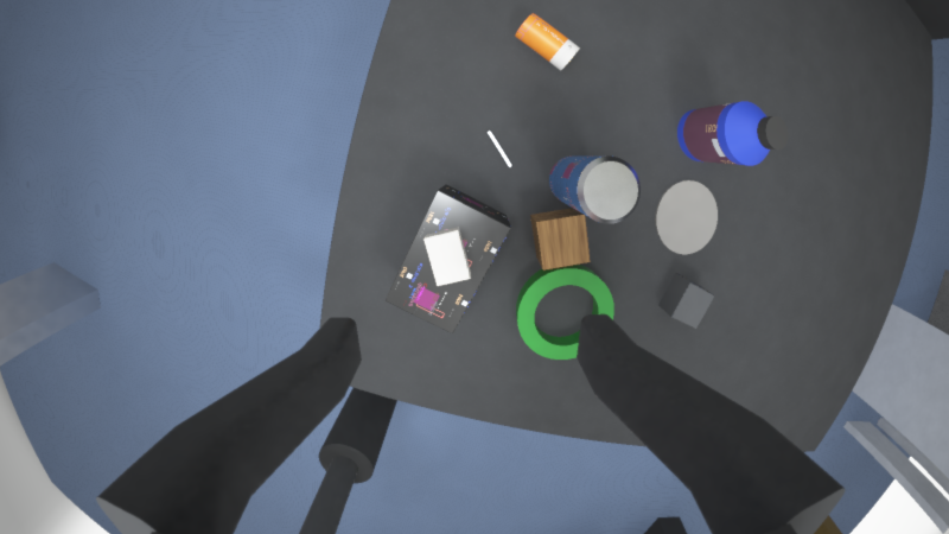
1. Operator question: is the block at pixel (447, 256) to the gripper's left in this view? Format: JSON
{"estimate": true}
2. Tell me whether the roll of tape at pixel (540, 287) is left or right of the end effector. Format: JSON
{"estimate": "right"}
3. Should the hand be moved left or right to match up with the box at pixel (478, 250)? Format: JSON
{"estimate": "right"}
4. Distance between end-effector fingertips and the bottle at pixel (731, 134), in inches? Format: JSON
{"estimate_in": 12.9}
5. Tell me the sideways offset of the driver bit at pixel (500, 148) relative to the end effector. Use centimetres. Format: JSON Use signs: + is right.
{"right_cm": 3.5}
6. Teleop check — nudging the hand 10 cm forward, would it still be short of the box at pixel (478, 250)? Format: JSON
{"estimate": true}
